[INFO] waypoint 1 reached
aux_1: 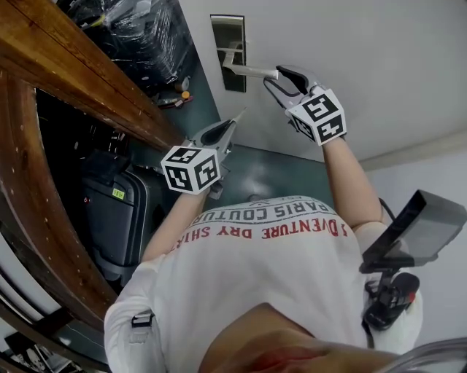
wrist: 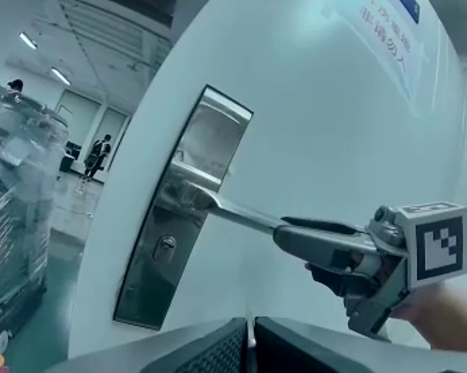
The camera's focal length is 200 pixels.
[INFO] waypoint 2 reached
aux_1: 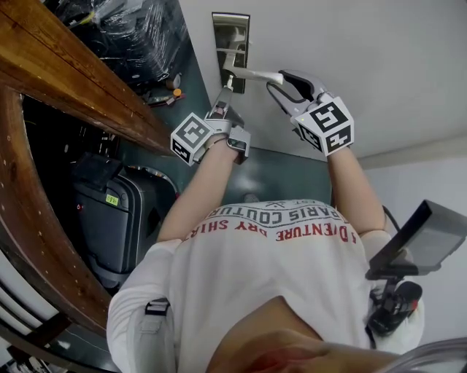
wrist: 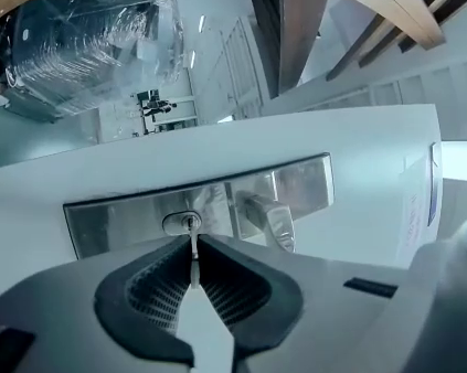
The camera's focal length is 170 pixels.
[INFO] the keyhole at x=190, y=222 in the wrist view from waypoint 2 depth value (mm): 166
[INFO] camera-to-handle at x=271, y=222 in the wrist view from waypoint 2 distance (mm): 140
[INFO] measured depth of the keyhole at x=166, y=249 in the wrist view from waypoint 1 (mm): 243
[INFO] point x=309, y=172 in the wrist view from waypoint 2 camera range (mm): 214
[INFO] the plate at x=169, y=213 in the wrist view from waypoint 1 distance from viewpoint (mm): 241
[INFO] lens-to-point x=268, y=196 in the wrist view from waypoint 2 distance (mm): 195
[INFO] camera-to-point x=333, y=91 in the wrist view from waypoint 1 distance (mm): 310
